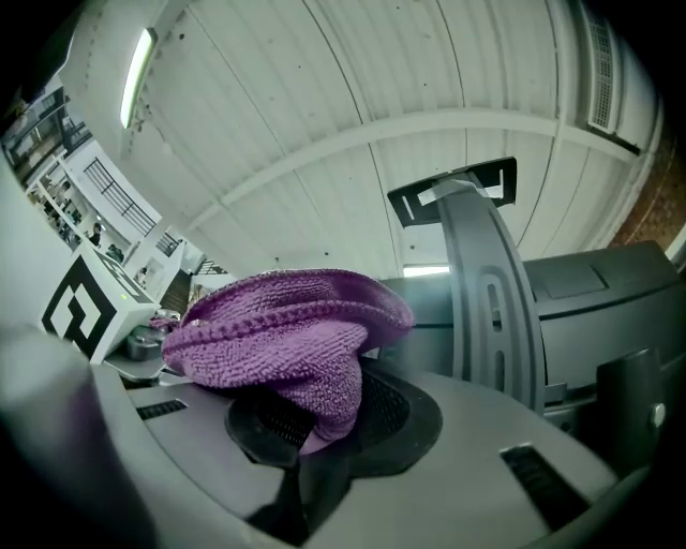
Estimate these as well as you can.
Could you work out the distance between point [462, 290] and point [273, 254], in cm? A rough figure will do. ~268 cm
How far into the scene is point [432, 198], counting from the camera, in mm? ~215 mm
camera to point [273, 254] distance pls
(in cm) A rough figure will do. ~250 cm
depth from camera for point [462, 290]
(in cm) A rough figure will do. ~13 cm
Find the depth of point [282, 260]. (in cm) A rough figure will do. ~259 cm
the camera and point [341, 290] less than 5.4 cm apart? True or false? false
